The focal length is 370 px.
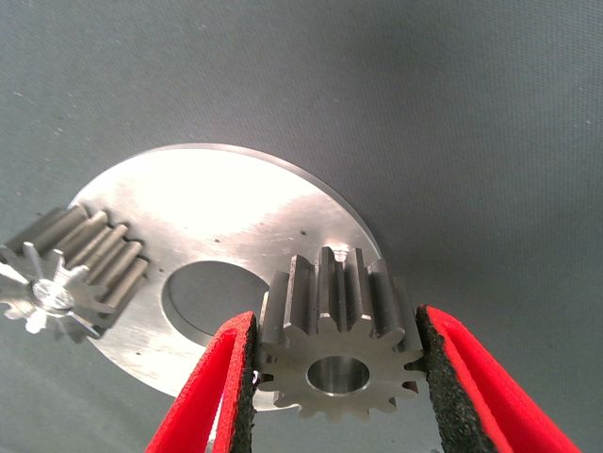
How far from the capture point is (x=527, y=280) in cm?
13.8

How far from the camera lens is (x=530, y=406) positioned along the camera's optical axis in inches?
2.46

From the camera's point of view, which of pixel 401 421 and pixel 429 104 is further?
pixel 401 421

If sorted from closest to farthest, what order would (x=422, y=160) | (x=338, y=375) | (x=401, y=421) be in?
(x=338, y=375) < (x=422, y=160) < (x=401, y=421)

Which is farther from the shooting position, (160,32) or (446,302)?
(446,302)

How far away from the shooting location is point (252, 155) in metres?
0.117

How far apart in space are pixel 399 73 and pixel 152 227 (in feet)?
0.319

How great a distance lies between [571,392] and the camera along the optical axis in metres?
0.168

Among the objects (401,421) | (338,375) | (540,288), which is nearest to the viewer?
(338,375)

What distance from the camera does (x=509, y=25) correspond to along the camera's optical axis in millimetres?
97

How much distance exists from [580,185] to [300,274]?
9.9cm

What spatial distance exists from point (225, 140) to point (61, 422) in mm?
207

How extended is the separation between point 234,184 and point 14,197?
9.0cm

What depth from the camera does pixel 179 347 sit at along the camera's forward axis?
16.2 cm

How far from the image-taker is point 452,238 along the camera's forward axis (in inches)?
5.16

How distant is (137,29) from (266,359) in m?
0.099

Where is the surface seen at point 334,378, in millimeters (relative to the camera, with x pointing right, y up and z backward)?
(8, -37, -93)

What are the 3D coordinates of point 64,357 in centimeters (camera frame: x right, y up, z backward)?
(-12.2, -6.3, -18.3)

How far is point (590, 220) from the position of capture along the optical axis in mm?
124

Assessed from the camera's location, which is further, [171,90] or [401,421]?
[401,421]

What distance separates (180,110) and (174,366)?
116 millimetres

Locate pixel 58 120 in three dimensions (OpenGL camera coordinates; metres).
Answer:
(-0.082, 0.038, -0.120)

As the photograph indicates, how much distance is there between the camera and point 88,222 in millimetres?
121
